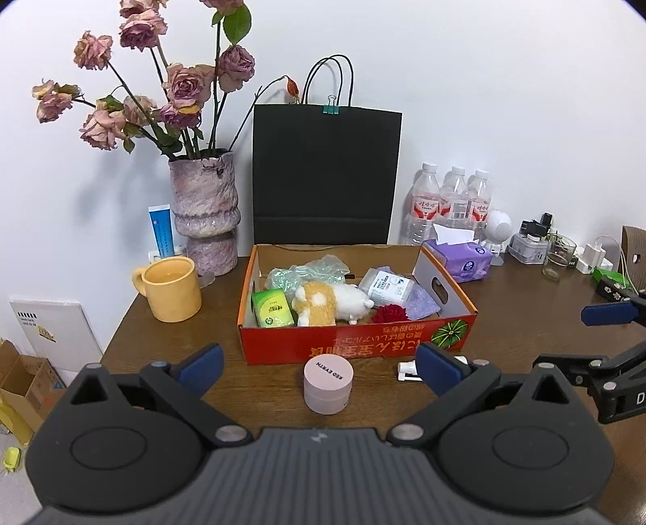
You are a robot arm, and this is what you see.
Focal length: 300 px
Tell me the distance from the viewpoint to the red cardboard box at x=355, y=349. A rough figure will do.
It's about 0.39 metres away.

Tell me the distance from the viewpoint to the wipes tub at x=385, y=284. A rough figure will do.
It's about 0.49 metres away.

Tell me the distance from the viewpoint to the yellow mug at x=172, y=289. A rough figure will do.
It's about 0.43 metres away.

Tell me the distance from the viewpoint to the pink jar at x=328, y=382. A rough figure will do.
It's about 0.31 metres away.

